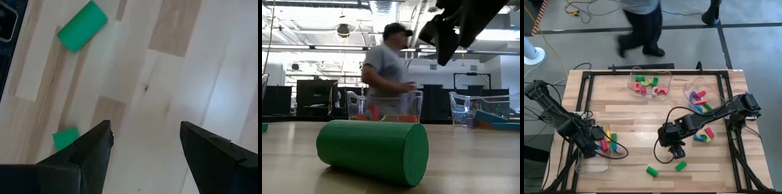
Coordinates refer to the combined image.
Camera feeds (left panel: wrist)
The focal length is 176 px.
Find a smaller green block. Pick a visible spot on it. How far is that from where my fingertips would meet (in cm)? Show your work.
Where the fingertips would meet: pixel (147, 128), depth ≈ 10.9 cm
Smaller green block: pixel (65, 138), depth ≈ 21.9 cm
Ahead = object depth - fingertip depth = 21.9 - 10.9 = 11.0 cm
Right of the fingertips ≈ -9.2 cm
Down from the fingertips ≈ 3.2 cm
Distance = √(ahead² + right² + down²) = √(11.0² + (-9.2)² + 3.2²) = 14.7 cm
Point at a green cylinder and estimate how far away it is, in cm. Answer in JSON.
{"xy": [82, 25], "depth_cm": 20.7}
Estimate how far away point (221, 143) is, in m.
0.075
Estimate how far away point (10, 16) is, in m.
0.226
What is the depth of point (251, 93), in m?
0.199
